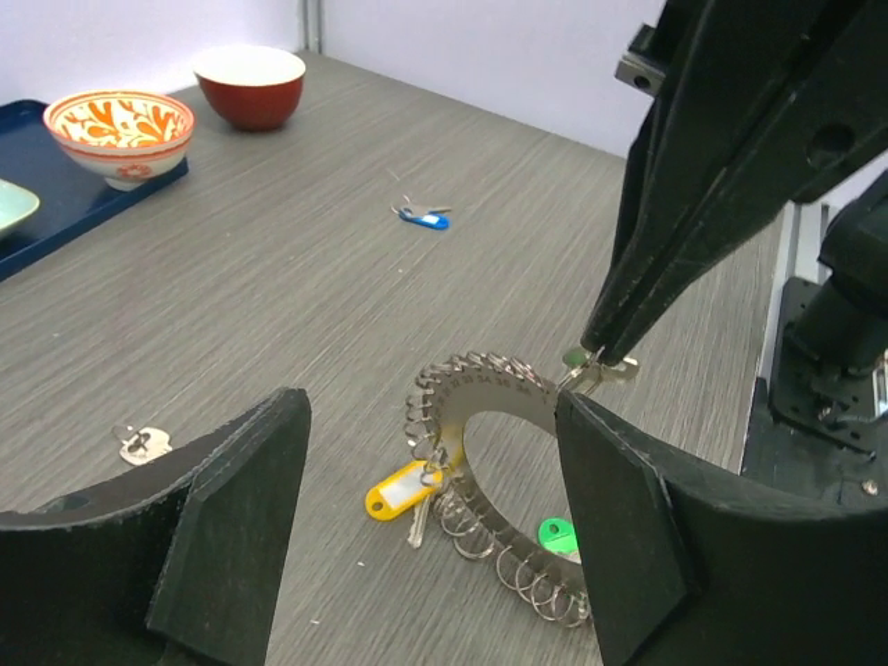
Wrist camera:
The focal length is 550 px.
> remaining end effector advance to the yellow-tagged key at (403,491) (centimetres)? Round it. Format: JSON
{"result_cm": 5}
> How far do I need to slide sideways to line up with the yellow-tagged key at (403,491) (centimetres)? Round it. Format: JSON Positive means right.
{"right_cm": -2}
